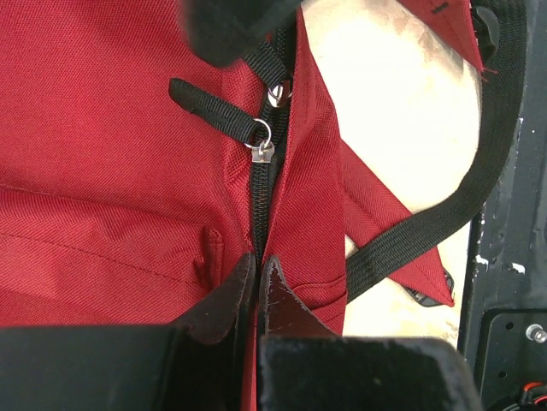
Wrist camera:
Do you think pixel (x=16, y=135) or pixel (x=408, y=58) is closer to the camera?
pixel (x=16, y=135)

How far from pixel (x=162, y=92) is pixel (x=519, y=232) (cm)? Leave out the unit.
25.9

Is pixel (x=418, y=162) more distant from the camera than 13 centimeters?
yes

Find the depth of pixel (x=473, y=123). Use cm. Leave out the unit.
22.9

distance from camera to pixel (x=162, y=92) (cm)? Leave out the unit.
16.9

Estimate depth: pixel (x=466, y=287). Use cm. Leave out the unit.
24.9

